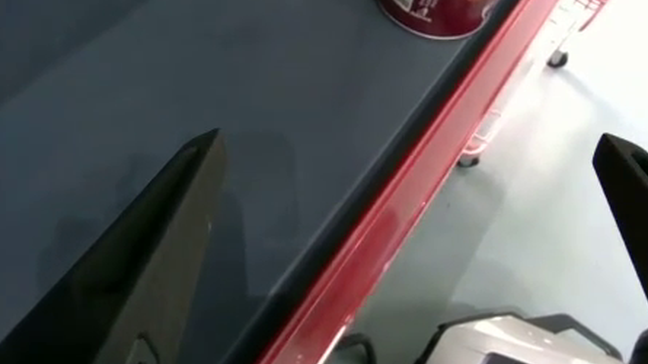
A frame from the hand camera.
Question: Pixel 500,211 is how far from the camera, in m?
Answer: 1.261

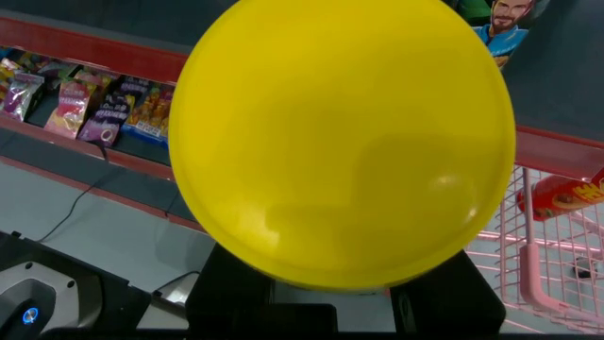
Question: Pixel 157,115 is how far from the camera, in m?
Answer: 0.810

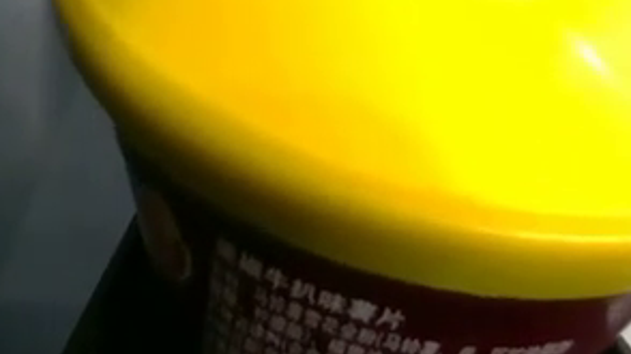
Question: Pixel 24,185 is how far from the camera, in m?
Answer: 0.289

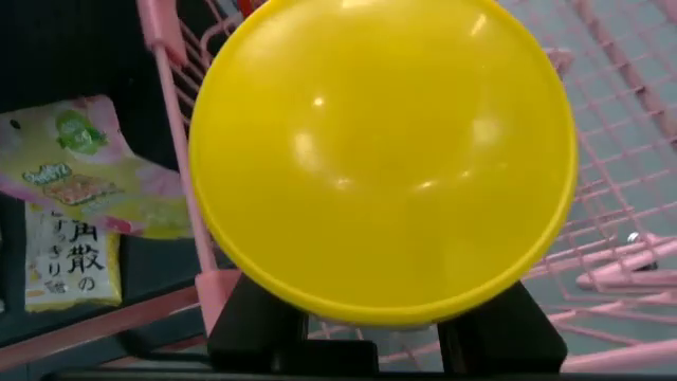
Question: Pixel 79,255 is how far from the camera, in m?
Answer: 0.427

